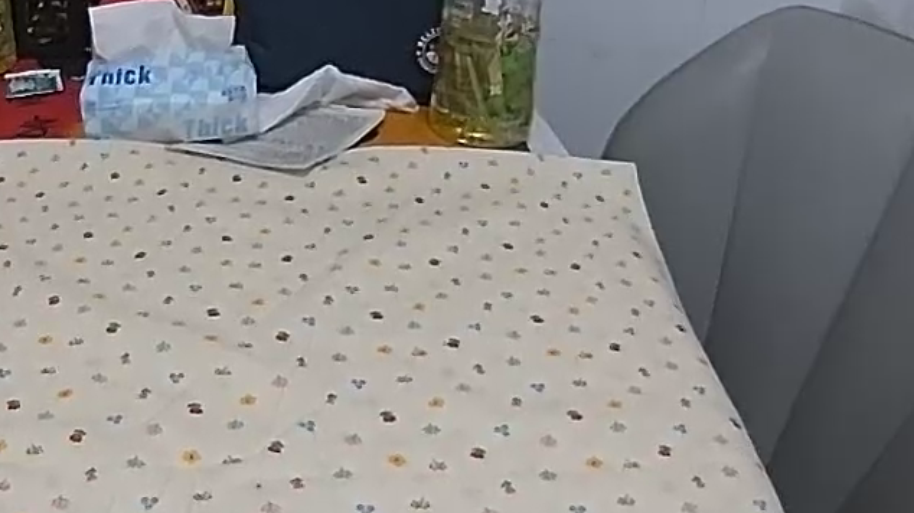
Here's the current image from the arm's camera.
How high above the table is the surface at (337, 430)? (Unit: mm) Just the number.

0

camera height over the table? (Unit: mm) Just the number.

260

